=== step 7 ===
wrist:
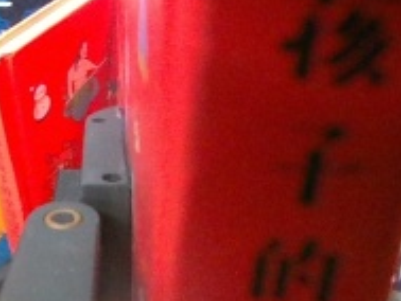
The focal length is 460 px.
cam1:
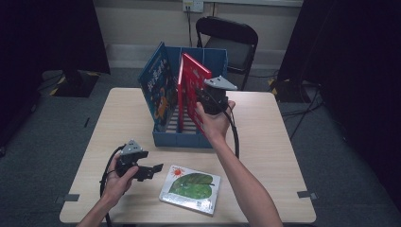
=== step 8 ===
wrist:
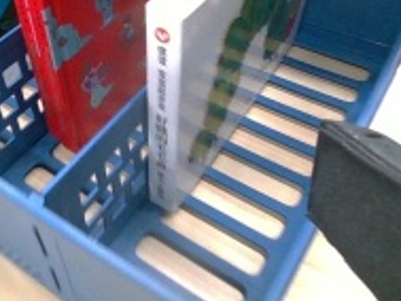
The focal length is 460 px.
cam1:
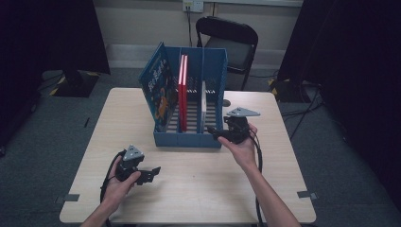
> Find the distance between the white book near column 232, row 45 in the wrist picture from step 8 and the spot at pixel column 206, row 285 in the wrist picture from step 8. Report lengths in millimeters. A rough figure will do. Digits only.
119
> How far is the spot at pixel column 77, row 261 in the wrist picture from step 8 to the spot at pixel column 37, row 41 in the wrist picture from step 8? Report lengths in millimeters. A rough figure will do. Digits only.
114
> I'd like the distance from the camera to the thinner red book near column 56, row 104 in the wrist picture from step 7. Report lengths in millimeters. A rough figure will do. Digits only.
164
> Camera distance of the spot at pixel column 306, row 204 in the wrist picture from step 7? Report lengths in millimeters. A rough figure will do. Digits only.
43
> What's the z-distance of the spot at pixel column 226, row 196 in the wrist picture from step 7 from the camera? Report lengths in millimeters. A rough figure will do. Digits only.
41
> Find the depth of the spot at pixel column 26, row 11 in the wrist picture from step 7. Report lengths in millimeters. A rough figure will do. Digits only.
249
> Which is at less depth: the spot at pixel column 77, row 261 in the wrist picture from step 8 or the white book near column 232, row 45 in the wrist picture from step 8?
spot at pixel column 77, row 261 in the wrist picture from step 8
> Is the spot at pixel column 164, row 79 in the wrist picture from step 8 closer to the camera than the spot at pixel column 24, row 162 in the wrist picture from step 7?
no
